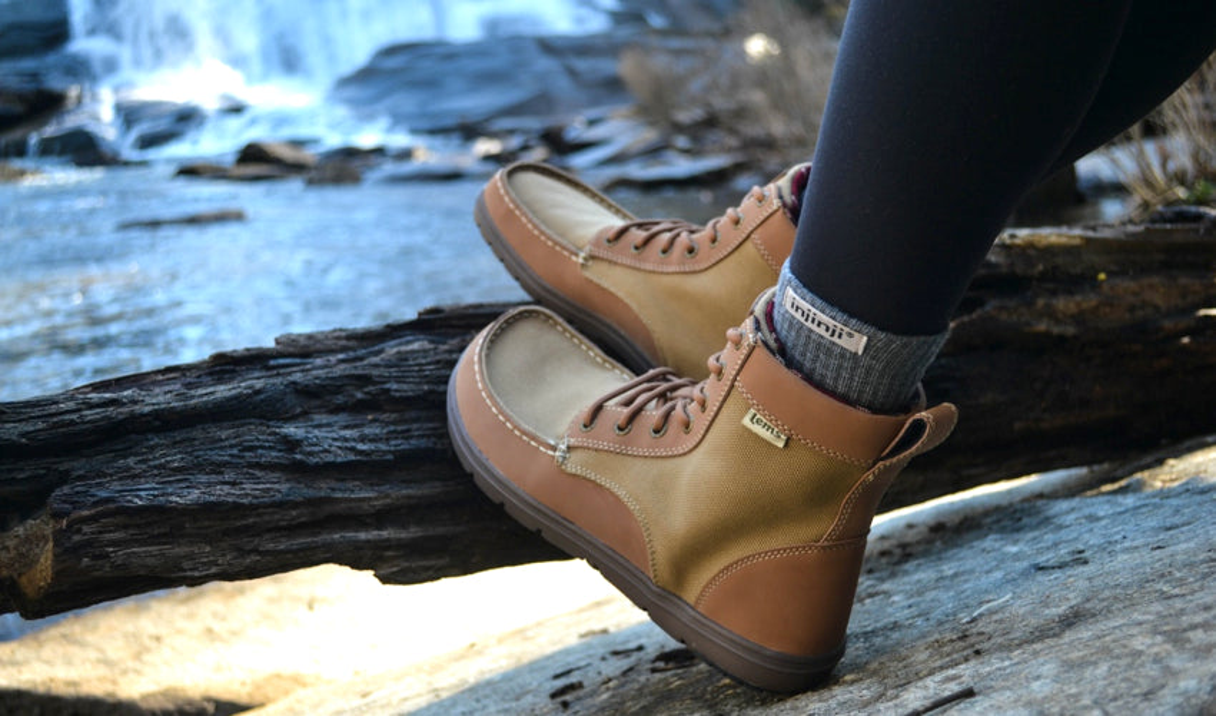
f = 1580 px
Need the tan canvas boot at (688, 484)'s length. Use inches.
Around 10.9 inches, longest side.

What is the longest measurement of the rubber outsole at (640, 584)? Use inches.
It's about 11.0 inches long.

Straight-line distance, the rubber outsole at (640, 584) to the tan canvas boot at (688, 484)? Use inches.
Looks like 3.3 inches.

